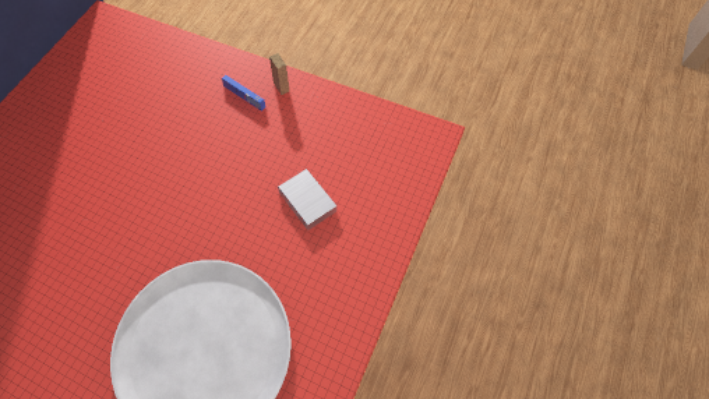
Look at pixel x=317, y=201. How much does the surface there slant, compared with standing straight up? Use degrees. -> Roughly 90 deg.
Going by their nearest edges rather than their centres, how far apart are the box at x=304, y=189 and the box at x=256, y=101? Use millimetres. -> Roughly 131 mm.
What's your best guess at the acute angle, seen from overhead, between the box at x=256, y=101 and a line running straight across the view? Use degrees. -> Roughly 37 deg.
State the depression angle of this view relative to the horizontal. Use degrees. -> Roughly 63 deg.
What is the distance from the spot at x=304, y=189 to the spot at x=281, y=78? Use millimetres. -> Roughly 178 mm.
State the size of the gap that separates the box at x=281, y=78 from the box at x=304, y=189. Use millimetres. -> Roughly 146 mm.
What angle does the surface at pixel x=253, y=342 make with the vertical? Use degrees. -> Roughly 90 deg.
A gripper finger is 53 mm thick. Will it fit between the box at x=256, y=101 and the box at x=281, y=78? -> No.
